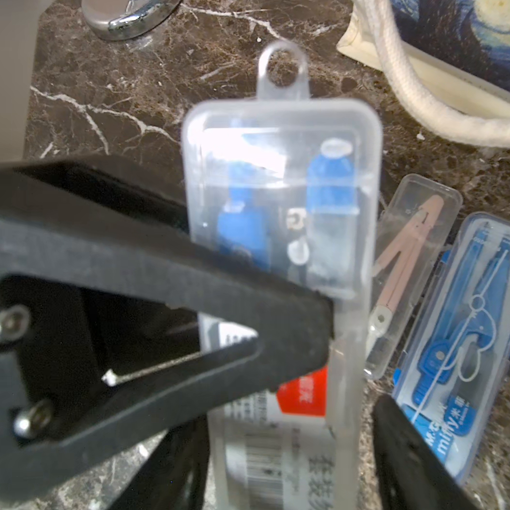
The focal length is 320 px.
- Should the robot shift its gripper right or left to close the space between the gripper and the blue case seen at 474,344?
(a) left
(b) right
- b
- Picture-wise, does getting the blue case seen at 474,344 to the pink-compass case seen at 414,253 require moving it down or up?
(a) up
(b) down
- a
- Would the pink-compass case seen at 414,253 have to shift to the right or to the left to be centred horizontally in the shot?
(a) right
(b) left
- b
